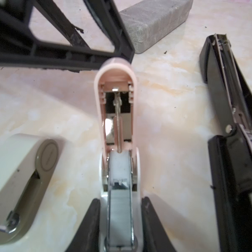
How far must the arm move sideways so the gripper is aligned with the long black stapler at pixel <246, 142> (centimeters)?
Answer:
Just about 8.5 centimeters right.
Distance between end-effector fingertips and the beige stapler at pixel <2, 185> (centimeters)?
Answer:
Close to 6.8 centimeters.
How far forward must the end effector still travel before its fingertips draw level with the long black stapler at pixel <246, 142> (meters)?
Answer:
Roughly 0.016 meters.
